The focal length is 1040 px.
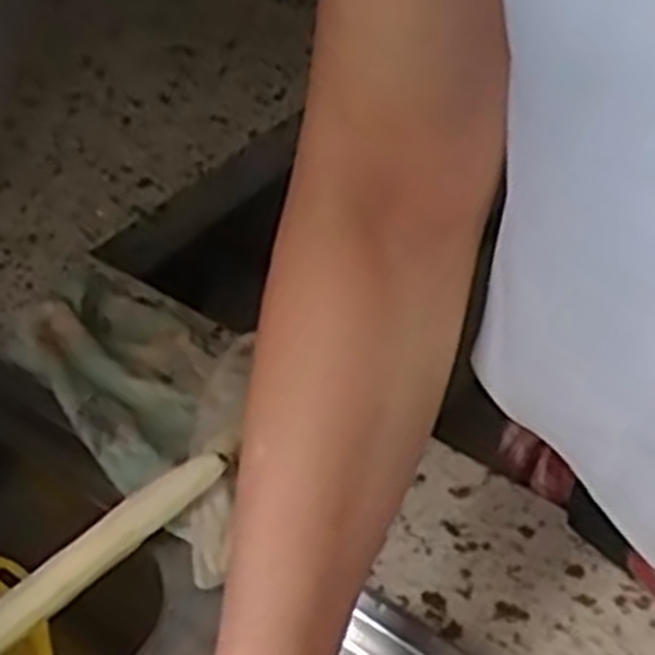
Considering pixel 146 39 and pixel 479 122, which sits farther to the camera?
pixel 146 39

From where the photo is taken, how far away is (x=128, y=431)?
21.93 inches

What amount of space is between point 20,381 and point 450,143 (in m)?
0.466

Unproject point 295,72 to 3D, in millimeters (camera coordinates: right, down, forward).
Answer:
(-26, -200, 857)

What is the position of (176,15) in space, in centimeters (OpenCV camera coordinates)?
(-13.4, -27.3, 95.8)

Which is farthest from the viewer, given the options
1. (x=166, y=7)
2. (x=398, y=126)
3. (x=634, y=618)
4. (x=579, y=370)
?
(x=166, y=7)

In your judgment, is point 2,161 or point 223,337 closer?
point 223,337

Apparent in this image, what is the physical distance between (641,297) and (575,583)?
273 millimetres

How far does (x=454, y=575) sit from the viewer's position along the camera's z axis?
0.508 meters

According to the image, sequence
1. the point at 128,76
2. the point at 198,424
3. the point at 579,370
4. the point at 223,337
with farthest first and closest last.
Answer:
the point at 128,76 → the point at 223,337 → the point at 198,424 → the point at 579,370

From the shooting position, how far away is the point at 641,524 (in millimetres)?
343

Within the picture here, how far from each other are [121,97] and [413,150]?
1.762 feet

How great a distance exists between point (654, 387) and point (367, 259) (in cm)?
12.1

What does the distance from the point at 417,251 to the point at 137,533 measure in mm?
233

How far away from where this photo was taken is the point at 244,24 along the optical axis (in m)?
0.926

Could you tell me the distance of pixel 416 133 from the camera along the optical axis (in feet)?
1.153

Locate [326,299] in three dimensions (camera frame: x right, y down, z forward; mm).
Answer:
(-1, -9, 374)

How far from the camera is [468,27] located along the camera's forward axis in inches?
12.85

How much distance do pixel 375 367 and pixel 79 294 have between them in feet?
1.016

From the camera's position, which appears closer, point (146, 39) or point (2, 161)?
point (2, 161)

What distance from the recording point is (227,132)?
81.1 centimetres

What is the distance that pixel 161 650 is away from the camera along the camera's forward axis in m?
0.491

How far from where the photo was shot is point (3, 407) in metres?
0.726
